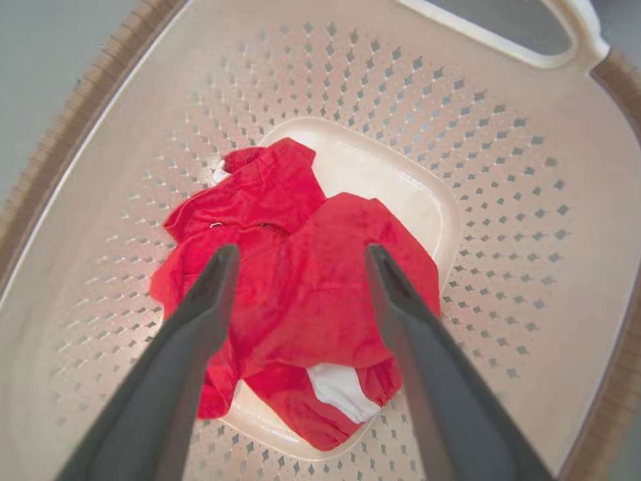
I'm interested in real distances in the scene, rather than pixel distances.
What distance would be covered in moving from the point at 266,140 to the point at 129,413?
9.25 inches

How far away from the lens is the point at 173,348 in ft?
0.22

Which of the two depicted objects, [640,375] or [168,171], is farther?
[168,171]

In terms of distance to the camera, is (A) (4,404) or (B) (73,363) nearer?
(A) (4,404)

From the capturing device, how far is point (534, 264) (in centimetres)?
17.0

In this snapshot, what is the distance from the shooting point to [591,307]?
13.1cm

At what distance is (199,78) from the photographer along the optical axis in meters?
0.18

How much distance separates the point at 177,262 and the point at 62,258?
0.07m

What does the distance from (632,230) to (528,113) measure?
0.08 meters

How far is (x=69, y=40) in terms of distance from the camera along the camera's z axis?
29.0 cm

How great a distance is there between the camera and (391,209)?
0.27m

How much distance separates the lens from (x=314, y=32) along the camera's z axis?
18.8 centimetres

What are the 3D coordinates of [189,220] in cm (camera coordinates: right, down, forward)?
(-9.5, -1.5, 23.5)

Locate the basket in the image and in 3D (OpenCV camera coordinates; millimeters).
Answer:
[527,133], at (111, -58, 175)

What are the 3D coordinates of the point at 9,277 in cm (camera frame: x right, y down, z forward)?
(-13.5, 1.6, 13.5)

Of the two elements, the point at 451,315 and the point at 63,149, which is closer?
the point at 63,149

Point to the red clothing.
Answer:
(306,286)

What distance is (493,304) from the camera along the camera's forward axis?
0.19 meters

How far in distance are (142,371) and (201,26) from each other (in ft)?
0.55
